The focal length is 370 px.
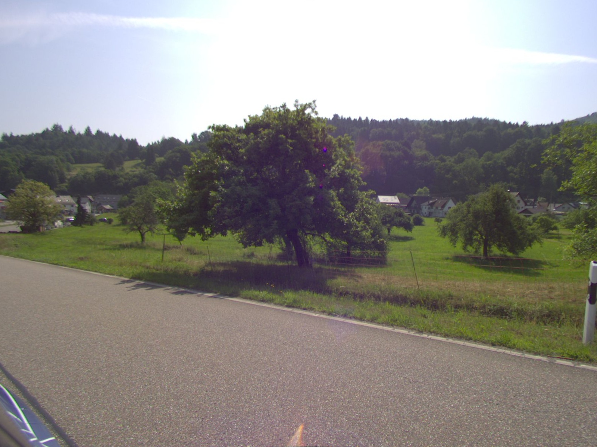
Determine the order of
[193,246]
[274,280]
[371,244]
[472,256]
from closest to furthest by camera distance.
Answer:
1. [274,280]
2. [371,244]
3. [472,256]
4. [193,246]

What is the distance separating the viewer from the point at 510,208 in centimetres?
4475

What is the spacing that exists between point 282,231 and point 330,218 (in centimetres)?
159

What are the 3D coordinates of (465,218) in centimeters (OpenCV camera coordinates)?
(2177, -67, 4755)

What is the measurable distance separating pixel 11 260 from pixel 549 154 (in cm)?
2838

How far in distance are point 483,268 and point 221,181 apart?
39059 millimetres

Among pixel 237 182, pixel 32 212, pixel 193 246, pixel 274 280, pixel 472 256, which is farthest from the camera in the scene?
pixel 32 212

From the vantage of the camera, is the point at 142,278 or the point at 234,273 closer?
the point at 142,278

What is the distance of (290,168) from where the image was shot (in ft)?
44.5

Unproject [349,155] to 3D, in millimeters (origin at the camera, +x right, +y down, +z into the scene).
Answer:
(2016, -2598, 14492)

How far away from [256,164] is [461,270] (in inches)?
1343

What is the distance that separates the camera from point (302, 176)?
11.6m

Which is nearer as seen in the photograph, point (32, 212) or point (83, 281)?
point (83, 281)

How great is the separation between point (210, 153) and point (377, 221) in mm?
6938

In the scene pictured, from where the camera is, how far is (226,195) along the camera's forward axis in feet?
35.5

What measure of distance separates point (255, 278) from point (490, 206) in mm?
43008

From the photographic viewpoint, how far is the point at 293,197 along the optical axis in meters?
10.8

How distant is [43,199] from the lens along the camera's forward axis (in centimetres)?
7885

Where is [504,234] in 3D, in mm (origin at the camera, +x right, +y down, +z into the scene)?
(25150, 1341, 44446)

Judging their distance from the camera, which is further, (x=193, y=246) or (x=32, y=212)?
(x=32, y=212)

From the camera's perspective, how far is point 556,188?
659 inches

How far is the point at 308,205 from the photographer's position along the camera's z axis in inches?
409

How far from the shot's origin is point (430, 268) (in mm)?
42221
